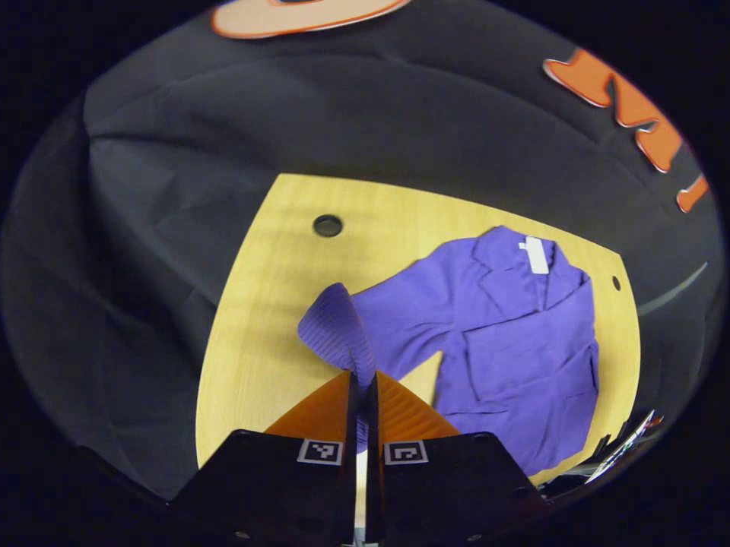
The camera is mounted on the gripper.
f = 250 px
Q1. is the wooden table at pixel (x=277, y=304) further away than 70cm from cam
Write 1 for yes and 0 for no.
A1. 0

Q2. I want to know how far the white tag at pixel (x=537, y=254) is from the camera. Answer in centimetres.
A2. About 42.7cm.

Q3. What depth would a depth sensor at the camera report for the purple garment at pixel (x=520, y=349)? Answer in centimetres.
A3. About 32.2cm.

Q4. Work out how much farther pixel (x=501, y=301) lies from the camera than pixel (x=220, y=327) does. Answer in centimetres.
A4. About 6.2cm.

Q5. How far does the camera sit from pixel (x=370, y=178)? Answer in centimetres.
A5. About 48.7cm.

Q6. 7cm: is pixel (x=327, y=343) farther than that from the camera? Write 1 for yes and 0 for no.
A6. 1

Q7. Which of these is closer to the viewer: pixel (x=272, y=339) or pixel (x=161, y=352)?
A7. Pixel (x=272, y=339).

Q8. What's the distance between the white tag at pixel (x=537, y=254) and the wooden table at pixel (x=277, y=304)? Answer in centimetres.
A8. About 51.5cm.

